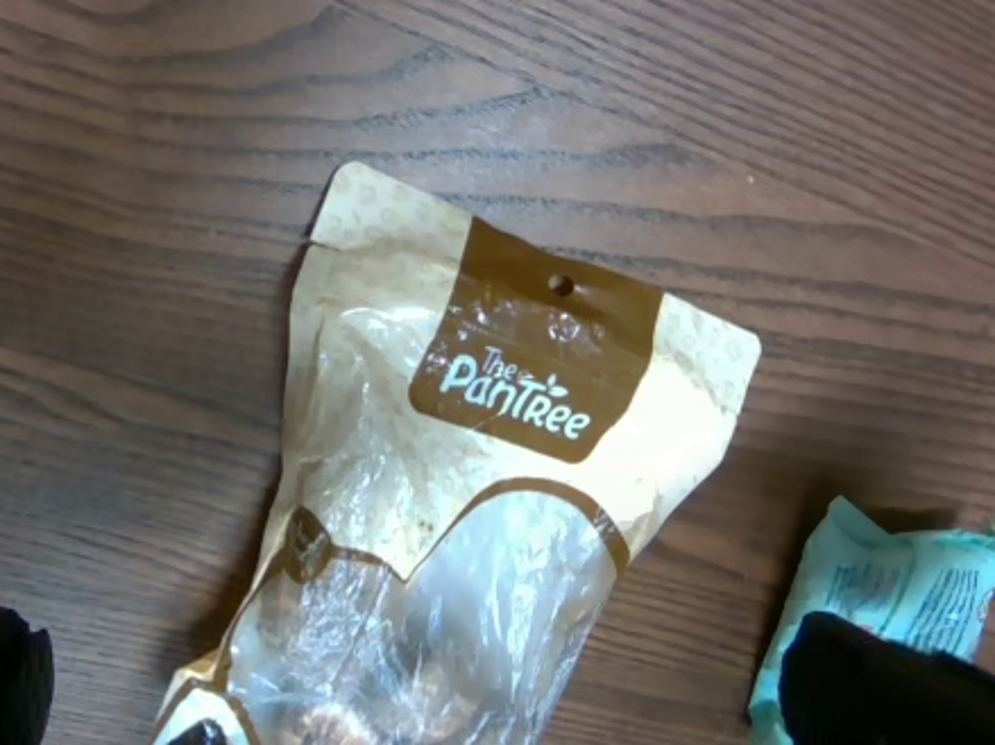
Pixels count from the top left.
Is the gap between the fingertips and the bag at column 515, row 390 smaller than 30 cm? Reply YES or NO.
YES
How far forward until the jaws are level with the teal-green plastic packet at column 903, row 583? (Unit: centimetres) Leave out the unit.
13.2
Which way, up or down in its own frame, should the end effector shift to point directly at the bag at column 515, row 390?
down
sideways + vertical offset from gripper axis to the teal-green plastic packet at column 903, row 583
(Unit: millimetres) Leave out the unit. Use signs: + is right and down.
182, 101
